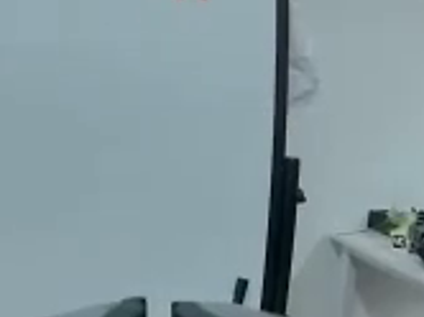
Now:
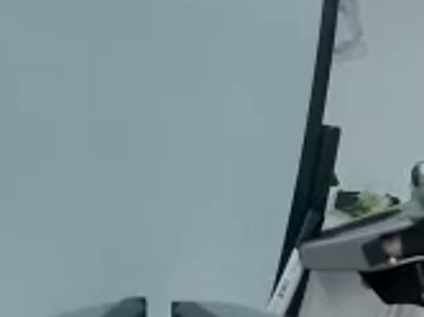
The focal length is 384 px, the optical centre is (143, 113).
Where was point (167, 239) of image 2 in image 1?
[173, 248]
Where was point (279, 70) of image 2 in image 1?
[244, 123]
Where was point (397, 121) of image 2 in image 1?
[419, 139]
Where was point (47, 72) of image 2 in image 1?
[82, 141]
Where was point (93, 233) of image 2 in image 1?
[121, 246]
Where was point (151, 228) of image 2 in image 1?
[161, 241]
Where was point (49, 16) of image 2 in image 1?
[81, 105]
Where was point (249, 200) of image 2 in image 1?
[232, 218]
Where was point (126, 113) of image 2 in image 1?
[136, 163]
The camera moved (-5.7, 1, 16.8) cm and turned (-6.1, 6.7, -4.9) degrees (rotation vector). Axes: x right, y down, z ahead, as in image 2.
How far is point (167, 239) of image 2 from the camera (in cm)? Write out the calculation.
Same point in image 1: (173, 248)
Lens distortion: too large to triangulate
Depth by eye ≈ 36.4 cm
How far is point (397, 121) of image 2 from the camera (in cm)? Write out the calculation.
Same point in image 1: (419, 139)
Lens distortion: too large to triangulate
Depth by eye ≈ 159.4 cm
